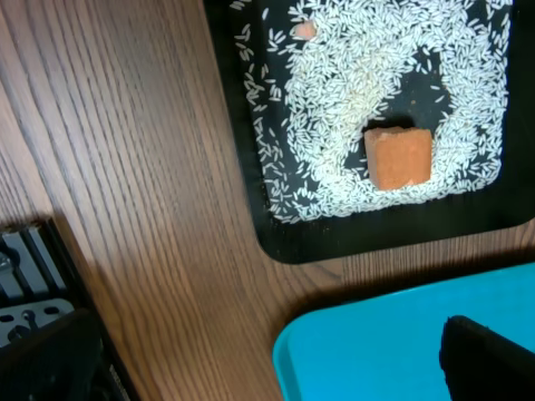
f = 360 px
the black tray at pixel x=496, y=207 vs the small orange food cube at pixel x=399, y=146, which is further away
the black tray
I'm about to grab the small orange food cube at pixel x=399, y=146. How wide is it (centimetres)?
4.0 cm wide.
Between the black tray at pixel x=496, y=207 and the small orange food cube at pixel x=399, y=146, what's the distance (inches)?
I get 4.0 in.
